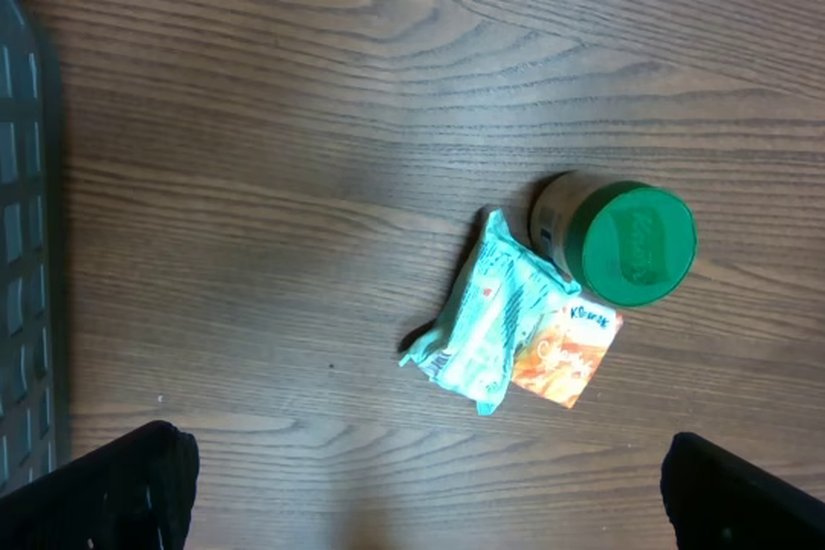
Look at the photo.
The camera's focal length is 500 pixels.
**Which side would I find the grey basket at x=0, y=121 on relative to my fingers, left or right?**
Left

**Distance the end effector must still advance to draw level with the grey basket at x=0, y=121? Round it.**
Approximately 15 cm

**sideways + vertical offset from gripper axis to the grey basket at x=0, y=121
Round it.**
Left by 18 cm, up by 4 cm

